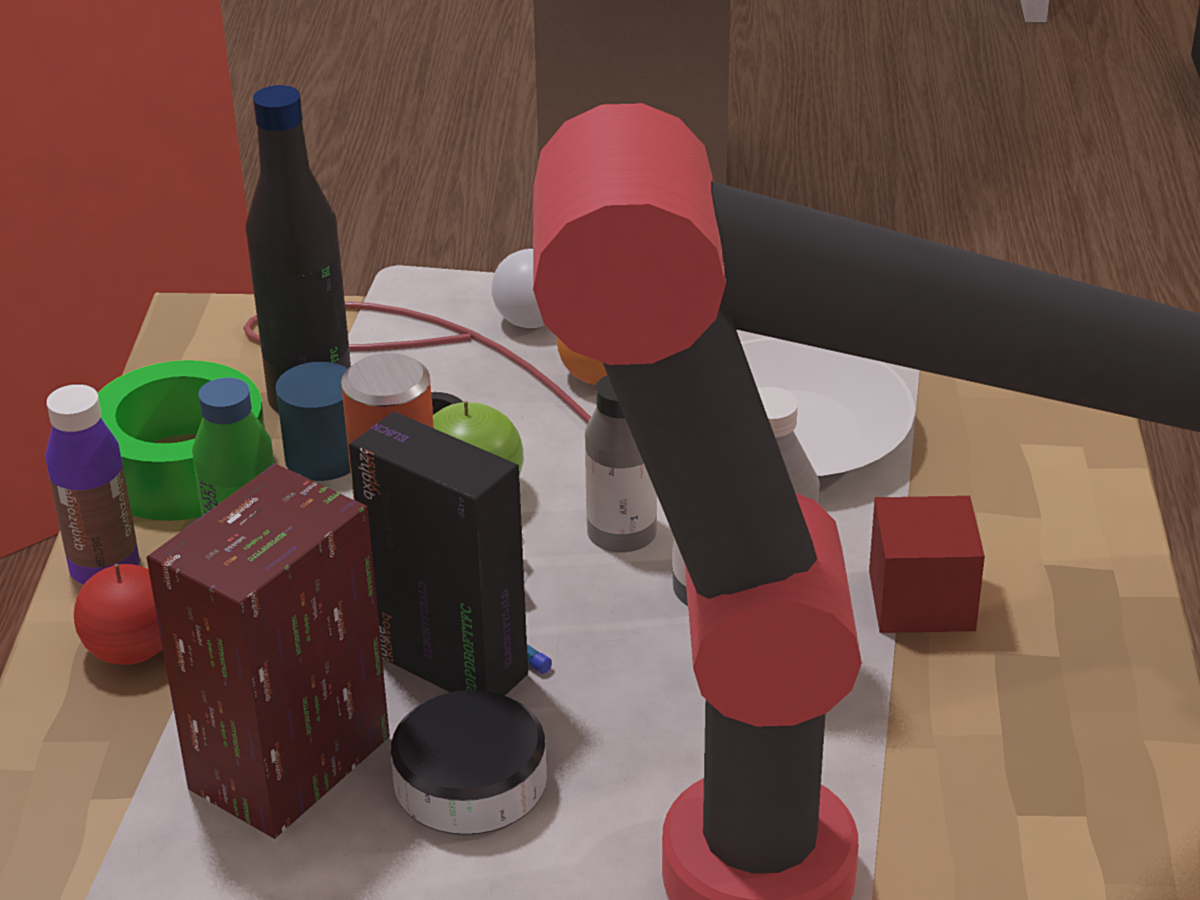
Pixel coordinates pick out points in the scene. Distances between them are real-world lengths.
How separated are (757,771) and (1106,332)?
27.3 centimetres

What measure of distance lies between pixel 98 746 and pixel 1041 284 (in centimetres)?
59.3

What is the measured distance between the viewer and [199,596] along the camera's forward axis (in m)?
1.107

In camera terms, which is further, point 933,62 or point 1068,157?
point 933,62

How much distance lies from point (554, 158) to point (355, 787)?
1.456ft

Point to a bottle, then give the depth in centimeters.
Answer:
(616, 480), 134.7 centimeters

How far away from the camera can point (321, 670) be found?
1168mm

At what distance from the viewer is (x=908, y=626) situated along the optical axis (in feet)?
4.309

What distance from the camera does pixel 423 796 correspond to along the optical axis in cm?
117.5

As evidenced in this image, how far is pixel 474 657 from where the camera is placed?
124.6 centimetres

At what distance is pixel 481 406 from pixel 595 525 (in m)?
0.108

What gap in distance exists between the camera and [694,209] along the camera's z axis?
0.883m

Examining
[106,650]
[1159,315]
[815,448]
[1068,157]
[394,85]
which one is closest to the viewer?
[1159,315]

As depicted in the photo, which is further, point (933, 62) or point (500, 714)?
point (933, 62)

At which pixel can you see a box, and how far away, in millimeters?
(272,646), 1123 millimeters

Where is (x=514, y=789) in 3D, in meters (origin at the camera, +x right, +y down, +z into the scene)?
(-0.046, 0.183, 1.176)

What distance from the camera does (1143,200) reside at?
331.2 cm

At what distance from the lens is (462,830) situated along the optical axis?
1.182 metres

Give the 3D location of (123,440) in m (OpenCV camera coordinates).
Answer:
(-0.306, -0.006, 1.405)
